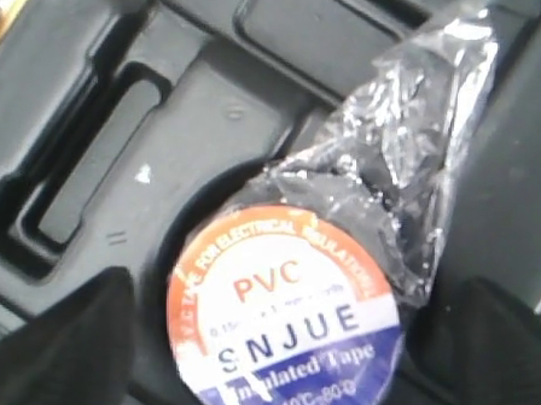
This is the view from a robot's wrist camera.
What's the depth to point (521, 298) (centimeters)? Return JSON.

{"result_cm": 12.9}

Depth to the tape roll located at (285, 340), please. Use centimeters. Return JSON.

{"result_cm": 11.4}

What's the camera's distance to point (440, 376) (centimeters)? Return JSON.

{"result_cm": 13.6}

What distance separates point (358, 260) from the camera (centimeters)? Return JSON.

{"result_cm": 11.3}

